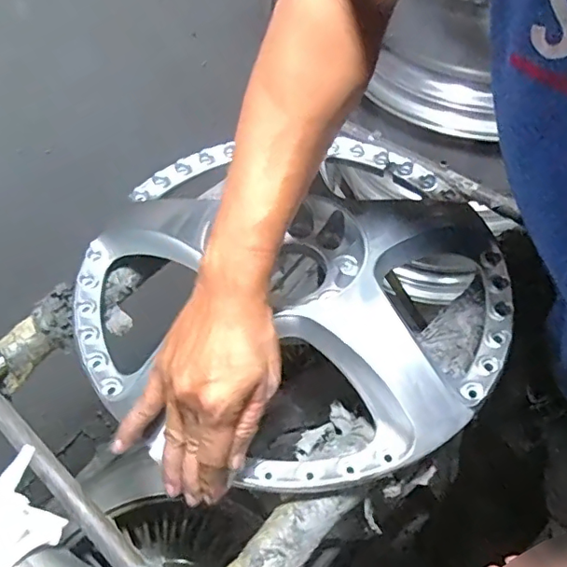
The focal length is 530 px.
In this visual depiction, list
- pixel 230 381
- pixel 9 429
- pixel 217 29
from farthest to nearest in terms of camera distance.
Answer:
pixel 217 29 → pixel 9 429 → pixel 230 381

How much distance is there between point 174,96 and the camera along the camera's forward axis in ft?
2.667

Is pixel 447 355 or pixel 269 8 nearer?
pixel 447 355

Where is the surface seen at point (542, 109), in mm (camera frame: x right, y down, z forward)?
(142, -96, 293)

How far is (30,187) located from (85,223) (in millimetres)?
97

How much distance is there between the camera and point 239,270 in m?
0.375

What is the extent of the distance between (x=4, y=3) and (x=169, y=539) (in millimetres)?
684

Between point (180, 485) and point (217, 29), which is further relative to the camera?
point (217, 29)

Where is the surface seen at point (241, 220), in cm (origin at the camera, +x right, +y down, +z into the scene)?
(-3.0, -4.4, 37.4)

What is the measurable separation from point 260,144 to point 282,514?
28.0 cm

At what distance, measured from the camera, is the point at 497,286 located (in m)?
0.513

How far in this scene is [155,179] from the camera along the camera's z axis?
1.982 ft

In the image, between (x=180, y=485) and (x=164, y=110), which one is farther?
(x=164, y=110)

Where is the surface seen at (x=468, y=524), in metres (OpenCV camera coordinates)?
(0.337, 0.439, 0.969)

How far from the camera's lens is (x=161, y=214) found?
587 mm

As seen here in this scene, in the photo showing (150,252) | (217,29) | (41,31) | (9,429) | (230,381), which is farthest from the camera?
(217,29)

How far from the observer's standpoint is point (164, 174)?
0.611 metres

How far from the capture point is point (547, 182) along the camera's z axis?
0.316 metres

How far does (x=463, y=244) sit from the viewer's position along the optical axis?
0.527 meters

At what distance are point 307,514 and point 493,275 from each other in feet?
0.938

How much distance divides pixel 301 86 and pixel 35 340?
1.129 feet

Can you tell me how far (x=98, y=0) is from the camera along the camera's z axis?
0.650 metres

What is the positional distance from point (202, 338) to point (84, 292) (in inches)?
8.04
